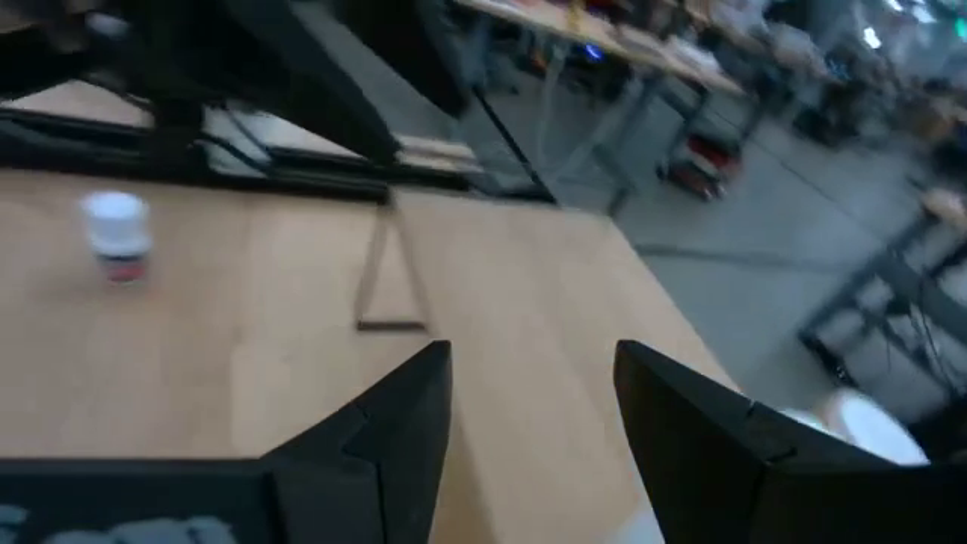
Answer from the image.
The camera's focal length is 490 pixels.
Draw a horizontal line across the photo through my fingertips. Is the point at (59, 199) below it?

No.

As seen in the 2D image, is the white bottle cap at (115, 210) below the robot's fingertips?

No.

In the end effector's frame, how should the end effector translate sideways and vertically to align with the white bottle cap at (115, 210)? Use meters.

0.278 m to the left, 0.024 m down.

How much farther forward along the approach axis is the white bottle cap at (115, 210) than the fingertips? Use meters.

Around 0.246 m.

